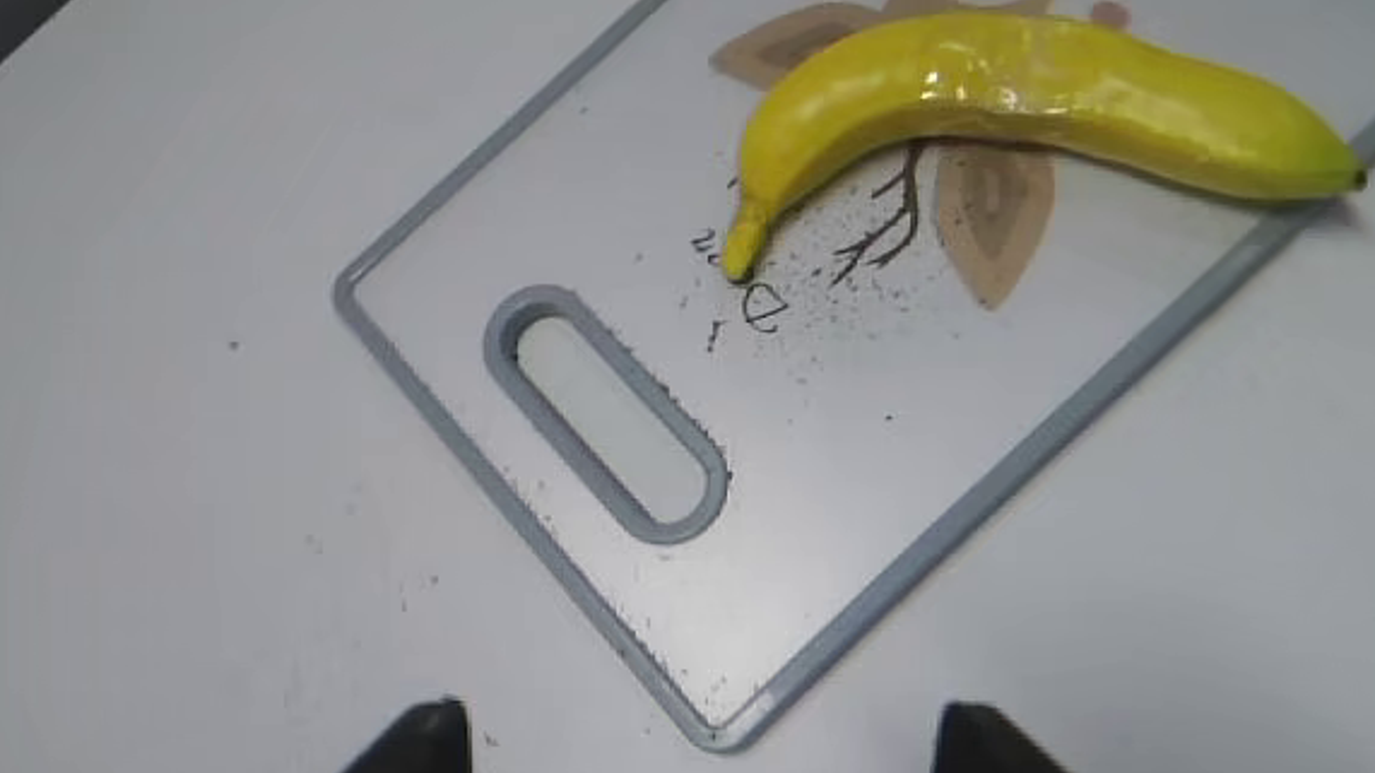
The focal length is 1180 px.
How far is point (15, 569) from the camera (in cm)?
44.8
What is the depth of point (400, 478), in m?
0.419
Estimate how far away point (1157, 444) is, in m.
0.360
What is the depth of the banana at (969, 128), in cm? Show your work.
Physical size ≈ 15.7 cm
Endpoints: (739, 162), (1276, 84)
Size in pixels = sqrt((1276 - 739)^2 + (162 - 84)^2) = 543 px
Distance from the camera = focal length * physical size / size in pixels = 1180 * 15.7 / 543 = 34.1 cm
